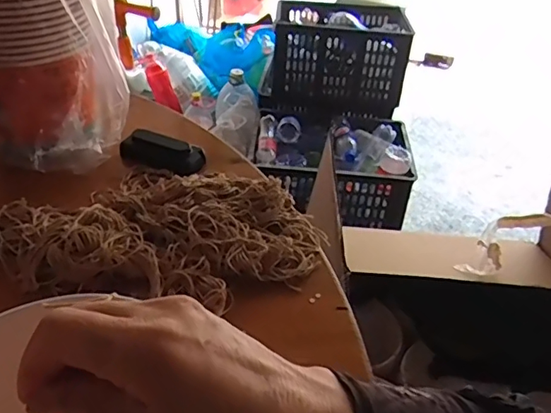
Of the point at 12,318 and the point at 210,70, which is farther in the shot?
the point at 210,70

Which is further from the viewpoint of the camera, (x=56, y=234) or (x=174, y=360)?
(x=56, y=234)

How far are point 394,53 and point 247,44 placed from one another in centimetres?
71.0

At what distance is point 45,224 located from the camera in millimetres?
541

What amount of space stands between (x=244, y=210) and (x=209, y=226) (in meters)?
0.055

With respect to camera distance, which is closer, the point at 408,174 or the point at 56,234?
the point at 56,234

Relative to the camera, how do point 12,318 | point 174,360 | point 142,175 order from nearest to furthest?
point 174,360, point 12,318, point 142,175

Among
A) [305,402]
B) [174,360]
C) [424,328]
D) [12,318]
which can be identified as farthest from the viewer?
[424,328]

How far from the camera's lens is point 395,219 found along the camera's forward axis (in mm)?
1624

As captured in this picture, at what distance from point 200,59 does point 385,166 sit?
3.633ft

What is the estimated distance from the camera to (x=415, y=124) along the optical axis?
233.7 centimetres

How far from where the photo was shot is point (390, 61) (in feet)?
5.508

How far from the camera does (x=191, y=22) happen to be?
2.716 meters

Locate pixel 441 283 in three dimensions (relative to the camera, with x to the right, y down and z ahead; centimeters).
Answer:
(26.8, 12.5, 85.8)

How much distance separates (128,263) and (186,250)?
5.7cm

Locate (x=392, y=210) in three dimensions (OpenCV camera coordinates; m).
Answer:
(0.353, 0.013, 1.601)

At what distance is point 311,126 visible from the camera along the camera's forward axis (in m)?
1.805

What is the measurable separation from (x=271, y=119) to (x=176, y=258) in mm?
1228

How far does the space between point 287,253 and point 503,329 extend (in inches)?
18.68

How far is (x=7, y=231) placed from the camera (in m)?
0.537

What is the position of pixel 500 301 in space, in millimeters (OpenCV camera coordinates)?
(352, 148, 830)

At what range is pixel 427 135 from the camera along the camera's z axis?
2.255 metres

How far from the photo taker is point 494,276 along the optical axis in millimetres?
873
